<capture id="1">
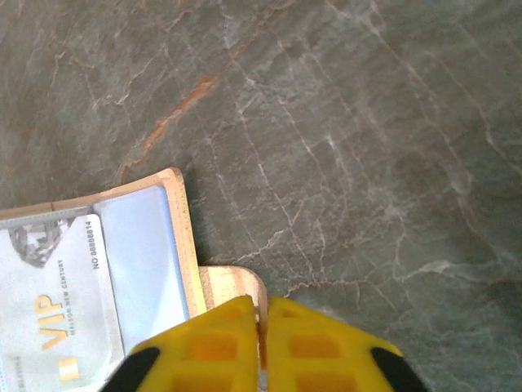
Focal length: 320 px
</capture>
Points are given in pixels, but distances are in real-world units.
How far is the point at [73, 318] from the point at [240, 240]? 3.8 in
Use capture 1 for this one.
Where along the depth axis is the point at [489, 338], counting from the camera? 3.0 in
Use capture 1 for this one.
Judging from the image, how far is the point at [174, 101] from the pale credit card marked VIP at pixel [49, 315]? 4.4 in
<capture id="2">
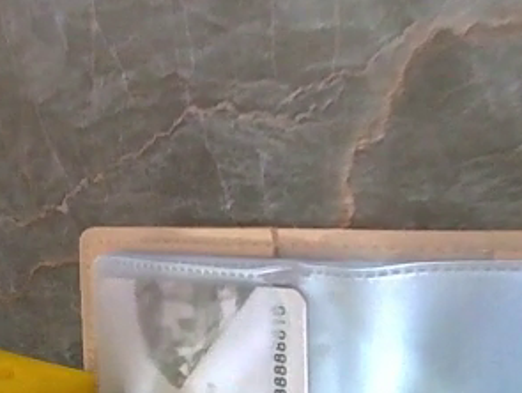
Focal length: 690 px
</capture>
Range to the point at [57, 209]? 7.1 in
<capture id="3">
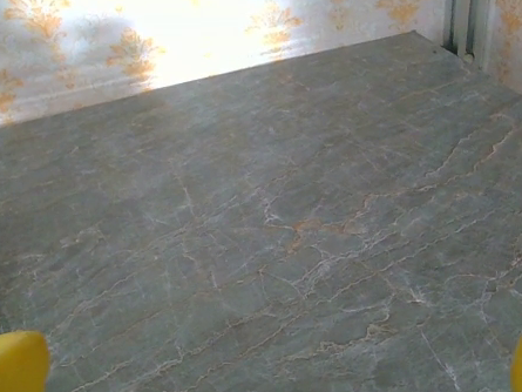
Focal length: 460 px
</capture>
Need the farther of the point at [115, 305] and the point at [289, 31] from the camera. the point at [289, 31]
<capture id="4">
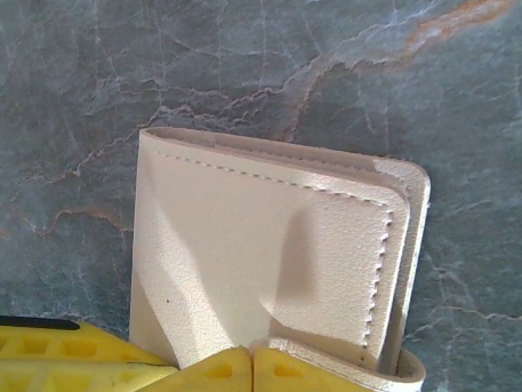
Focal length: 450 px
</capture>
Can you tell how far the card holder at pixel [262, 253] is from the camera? 3.8 in
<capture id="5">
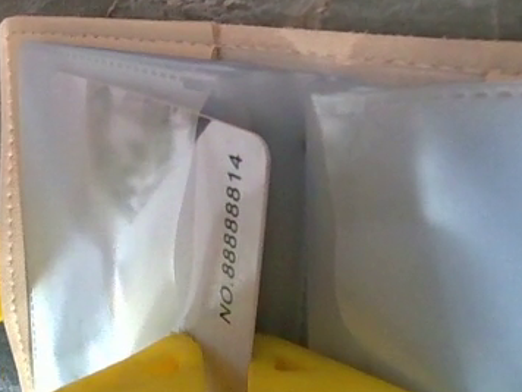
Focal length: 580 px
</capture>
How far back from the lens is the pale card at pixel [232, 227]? 3.0 in
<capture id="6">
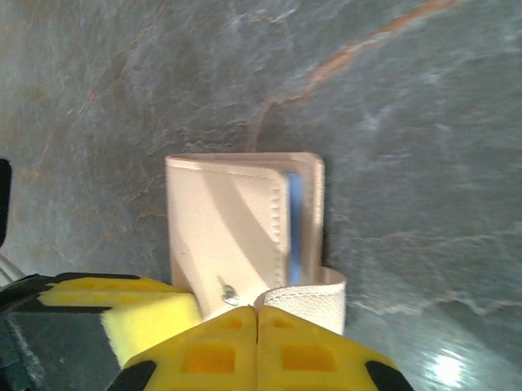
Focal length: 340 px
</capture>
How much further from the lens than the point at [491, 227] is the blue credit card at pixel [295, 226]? 1.0 in
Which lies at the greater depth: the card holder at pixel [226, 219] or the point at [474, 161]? the card holder at pixel [226, 219]
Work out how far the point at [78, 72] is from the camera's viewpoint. 10.1 in
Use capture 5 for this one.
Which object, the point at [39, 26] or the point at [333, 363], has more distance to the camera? the point at [39, 26]
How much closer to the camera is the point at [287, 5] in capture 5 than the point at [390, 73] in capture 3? 13.2 in
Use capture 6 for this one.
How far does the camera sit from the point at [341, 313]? 4.5 in
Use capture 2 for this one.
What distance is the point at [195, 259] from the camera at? 5.9 in
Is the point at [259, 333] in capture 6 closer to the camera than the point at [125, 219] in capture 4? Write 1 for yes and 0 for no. 1
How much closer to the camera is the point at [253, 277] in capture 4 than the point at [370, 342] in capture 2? 0.9 in
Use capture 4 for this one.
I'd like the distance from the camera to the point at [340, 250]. 3.4 in
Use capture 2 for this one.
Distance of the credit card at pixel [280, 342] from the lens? 5.3 in
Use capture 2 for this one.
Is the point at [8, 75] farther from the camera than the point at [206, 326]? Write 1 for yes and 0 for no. 1
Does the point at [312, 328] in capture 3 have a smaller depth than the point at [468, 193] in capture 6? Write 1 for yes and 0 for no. 0
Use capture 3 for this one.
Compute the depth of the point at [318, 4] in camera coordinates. 18.2 in
